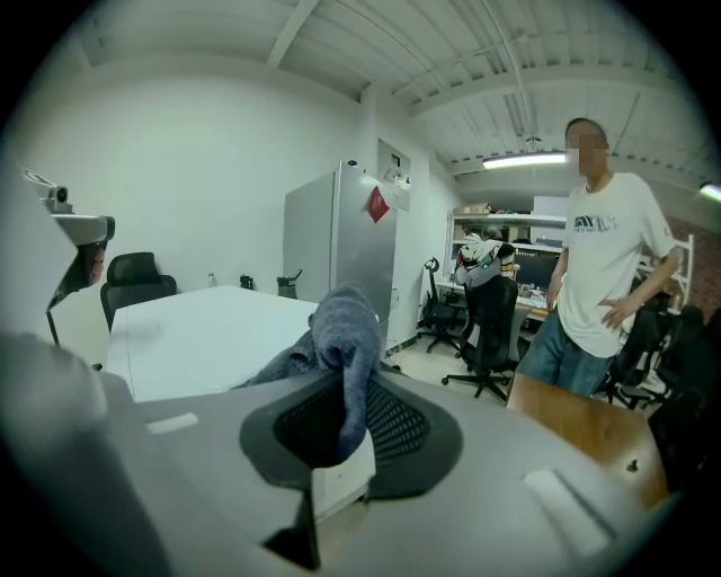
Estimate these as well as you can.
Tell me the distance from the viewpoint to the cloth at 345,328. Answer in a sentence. In camera coordinates, the cloth at 345,328 has a depth of 10.0 centimeters.
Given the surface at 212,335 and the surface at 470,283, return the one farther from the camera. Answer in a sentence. In terms of distance to the camera, between the surface at 212,335 and the surface at 470,283 the larger belongs to the surface at 470,283.
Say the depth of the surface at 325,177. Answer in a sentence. The surface at 325,177 is at a depth of 73.0 centimeters.
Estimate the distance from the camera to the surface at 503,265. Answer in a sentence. The surface at 503,265 is at a depth of 90.7 centimeters.
